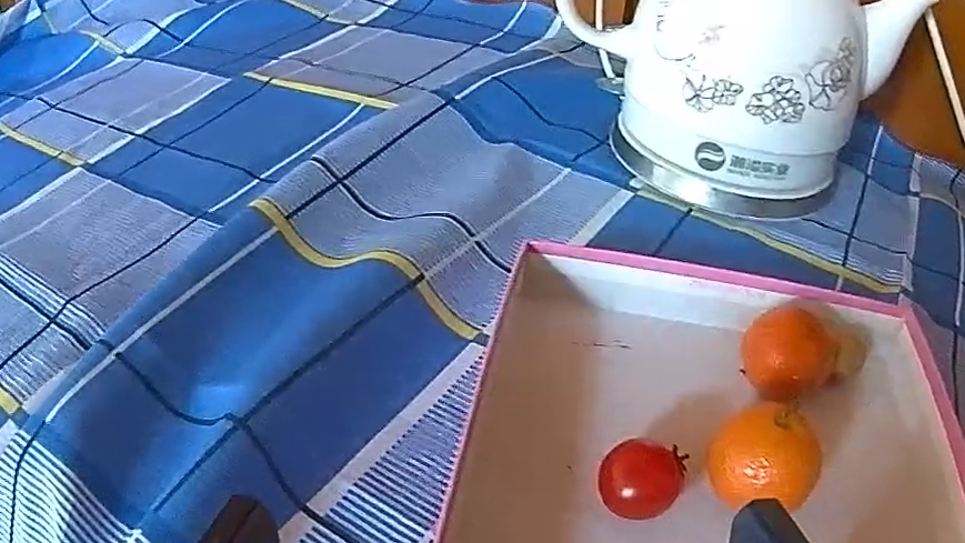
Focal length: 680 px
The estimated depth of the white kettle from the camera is 0.33 meters.
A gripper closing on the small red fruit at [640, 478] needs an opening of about 0.03 meters.
